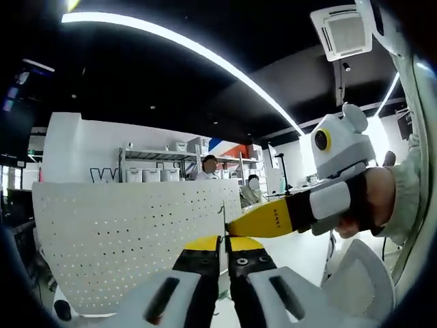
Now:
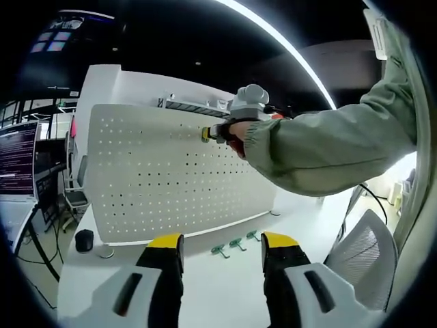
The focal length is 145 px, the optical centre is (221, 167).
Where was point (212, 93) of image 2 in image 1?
[171, 136]
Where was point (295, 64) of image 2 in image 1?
[248, 91]
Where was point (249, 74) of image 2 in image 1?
[204, 111]
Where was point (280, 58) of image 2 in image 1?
[232, 88]
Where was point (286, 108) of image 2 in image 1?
[247, 137]
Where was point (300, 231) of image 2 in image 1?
hidden
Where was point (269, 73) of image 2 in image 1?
[223, 106]
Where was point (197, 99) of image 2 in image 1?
[156, 145]
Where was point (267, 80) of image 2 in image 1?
[222, 113]
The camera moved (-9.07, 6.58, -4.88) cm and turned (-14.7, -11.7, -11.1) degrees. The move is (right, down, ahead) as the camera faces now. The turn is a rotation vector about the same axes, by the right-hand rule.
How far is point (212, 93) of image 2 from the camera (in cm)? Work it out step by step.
Same point in image 1: (171, 136)
Lens distortion: too large to triangulate
Estimated depth ≈ 311.2 cm
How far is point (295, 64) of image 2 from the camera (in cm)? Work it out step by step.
Same point in image 1: (248, 91)
Lens distortion: too large to triangulate
Estimated depth ≈ 203.1 cm
